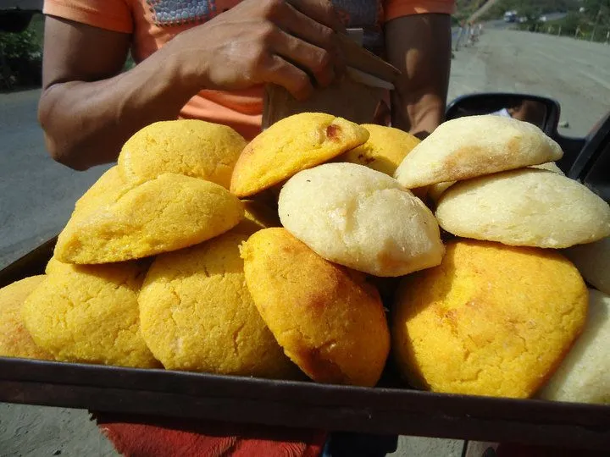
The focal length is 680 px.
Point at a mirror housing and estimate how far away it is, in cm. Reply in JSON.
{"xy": [509, 108], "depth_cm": 111.5}
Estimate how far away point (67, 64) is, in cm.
107.1
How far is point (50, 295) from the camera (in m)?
0.665
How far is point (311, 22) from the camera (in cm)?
87.2
